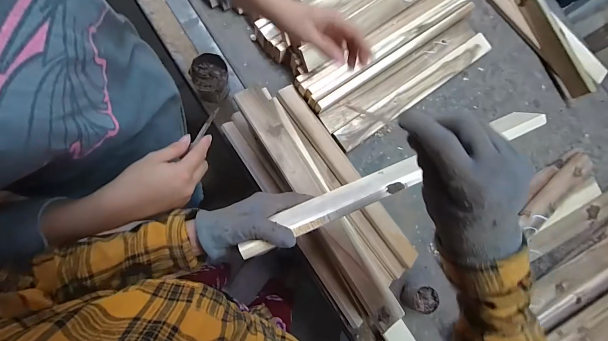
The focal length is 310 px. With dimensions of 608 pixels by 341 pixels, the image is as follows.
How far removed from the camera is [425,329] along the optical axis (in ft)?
2.095

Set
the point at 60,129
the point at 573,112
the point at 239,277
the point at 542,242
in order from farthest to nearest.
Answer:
the point at 239,277, the point at 573,112, the point at 542,242, the point at 60,129

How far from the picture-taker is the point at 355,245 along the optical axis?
0.528 metres

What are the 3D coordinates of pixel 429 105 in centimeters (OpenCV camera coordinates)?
(29.3, -15.2, 71.5)

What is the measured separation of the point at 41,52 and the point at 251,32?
0.491m

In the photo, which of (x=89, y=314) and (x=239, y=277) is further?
(x=239, y=277)

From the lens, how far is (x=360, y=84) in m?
0.652

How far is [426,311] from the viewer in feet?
1.983

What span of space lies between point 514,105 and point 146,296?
0.861 m

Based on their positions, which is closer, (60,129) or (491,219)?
(491,219)

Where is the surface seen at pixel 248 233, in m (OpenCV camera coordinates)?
(-0.061, 0.069, 0.337)

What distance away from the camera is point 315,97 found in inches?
24.63

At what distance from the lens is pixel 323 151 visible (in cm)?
63.0

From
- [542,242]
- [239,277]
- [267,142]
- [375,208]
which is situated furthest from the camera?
[239,277]

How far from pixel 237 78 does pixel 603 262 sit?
911 millimetres

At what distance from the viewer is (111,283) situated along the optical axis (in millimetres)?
338

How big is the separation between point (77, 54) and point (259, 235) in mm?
243

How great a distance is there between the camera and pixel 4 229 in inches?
13.87

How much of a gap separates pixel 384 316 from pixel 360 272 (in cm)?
8.3

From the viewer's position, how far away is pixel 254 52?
2.207 feet

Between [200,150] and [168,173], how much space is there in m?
0.058

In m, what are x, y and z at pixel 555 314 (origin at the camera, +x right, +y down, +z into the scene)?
(0.537, 0.308, 0.652)

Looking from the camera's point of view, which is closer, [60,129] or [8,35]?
[8,35]
